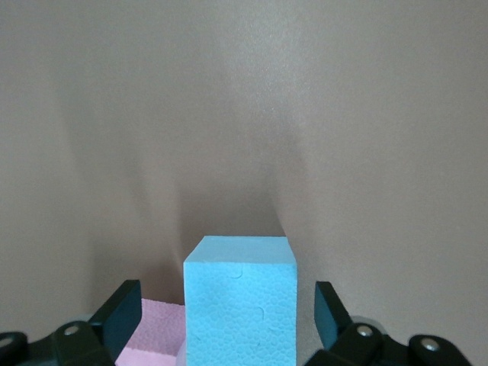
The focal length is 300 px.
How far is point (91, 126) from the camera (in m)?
0.211
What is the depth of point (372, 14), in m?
0.195
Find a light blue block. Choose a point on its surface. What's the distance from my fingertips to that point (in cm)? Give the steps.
Where the fingertips would meet: at (227, 297), depth ≈ 16.4 cm
Light blue block: at (239, 277), depth ≈ 15.2 cm
Ahead = object depth - fingertip depth = 15.2 - 16.4 = -1.2 cm
Right of the fingertips ≈ 0.7 cm
Down from the fingertips ≈ -1.5 cm
Distance = √(ahead² + right² + down²) = √((-1.2)² + 0.7² + (-1.5)²) = 2.0 cm
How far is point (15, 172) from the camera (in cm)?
21.6
